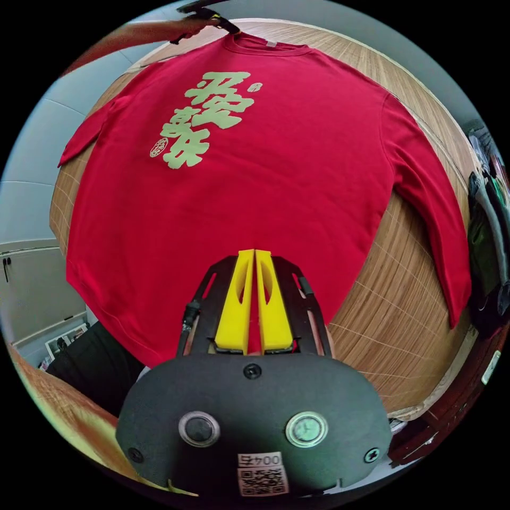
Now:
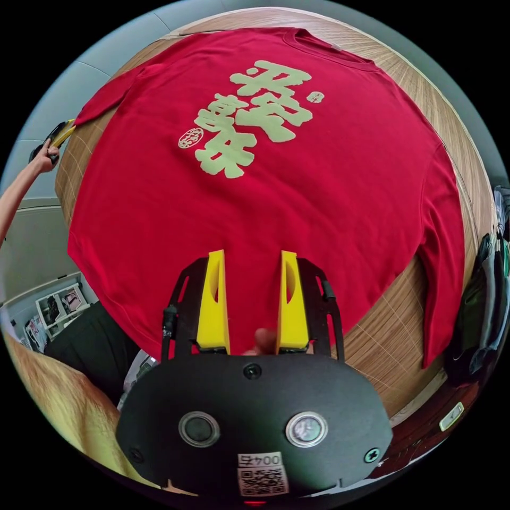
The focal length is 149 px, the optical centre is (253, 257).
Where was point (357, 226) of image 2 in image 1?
[320, 177]
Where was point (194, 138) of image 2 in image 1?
[161, 147]
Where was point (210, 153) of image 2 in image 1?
[174, 153]
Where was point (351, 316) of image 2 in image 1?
[348, 273]
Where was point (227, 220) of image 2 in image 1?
[194, 202]
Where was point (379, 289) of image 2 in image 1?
[368, 235]
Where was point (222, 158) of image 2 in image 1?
[184, 153]
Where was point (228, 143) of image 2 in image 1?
[187, 141]
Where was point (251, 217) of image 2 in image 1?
[214, 193]
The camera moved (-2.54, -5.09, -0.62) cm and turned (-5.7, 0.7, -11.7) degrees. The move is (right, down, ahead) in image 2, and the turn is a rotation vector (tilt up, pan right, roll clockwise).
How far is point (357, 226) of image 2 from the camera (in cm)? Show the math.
Match in image 1: (320, 177)
Lens distortion: too large to triangulate
Estimated depth ≈ 14.1 cm
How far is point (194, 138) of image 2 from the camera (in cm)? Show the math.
Match in image 1: (161, 147)
Lens distortion: too large to triangulate
Estimated depth ≈ 14.0 cm
